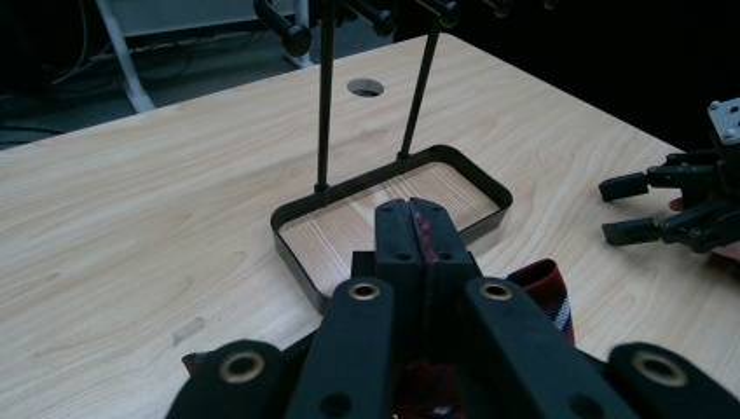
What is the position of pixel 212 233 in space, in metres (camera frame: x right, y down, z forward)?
(-0.132, 0.019, 0.315)

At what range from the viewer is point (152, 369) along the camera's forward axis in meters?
0.238

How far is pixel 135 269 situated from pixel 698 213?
1.449 ft

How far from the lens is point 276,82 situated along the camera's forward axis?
1.601ft

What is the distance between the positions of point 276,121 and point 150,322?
0.251m

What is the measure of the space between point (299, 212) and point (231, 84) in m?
1.546

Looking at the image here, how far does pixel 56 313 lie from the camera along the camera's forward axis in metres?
0.256

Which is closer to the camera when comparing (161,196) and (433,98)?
(161,196)

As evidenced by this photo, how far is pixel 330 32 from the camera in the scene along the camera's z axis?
0.221 metres

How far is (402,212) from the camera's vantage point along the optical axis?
11.5cm

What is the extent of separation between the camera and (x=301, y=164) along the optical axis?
383 millimetres

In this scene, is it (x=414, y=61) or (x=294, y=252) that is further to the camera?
(x=414, y=61)

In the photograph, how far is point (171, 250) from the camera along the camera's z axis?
0.982ft

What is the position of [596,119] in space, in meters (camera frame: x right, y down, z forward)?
(0.304, -0.122, 0.508)

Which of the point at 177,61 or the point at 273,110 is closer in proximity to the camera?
the point at 273,110

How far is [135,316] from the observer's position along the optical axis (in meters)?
0.259

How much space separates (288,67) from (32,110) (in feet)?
3.330
